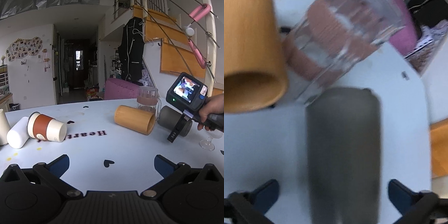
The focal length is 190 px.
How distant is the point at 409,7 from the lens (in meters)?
0.853

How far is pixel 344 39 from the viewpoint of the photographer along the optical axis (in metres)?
0.142

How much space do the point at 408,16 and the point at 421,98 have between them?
0.498 meters

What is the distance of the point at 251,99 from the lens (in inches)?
6.03

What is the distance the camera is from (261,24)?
0.414ft

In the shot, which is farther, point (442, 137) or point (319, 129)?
point (442, 137)

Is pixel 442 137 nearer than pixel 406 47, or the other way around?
pixel 442 137

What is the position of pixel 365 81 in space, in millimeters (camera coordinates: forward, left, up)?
(311, -49, 51)

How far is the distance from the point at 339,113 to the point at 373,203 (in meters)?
0.075

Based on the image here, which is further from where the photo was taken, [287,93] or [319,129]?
[287,93]

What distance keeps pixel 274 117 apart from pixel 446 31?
692mm

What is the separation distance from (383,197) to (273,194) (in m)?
0.169

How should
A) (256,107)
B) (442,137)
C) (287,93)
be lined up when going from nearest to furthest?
(256,107)
(287,93)
(442,137)

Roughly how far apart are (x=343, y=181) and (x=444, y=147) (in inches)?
16.09

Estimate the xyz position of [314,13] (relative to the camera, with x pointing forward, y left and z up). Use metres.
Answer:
(0.140, 0.017, 0.079)

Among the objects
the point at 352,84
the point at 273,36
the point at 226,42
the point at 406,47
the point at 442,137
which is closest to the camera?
the point at 226,42

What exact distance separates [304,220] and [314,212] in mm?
23

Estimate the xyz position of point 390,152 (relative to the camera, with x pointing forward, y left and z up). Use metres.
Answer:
(0.278, -0.082, -0.060)

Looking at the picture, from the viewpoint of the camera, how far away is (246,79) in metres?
0.155

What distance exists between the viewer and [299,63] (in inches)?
6.46

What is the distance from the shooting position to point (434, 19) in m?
0.671

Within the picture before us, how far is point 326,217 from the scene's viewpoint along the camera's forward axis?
13.0 cm

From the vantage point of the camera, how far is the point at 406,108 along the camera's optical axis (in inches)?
14.76
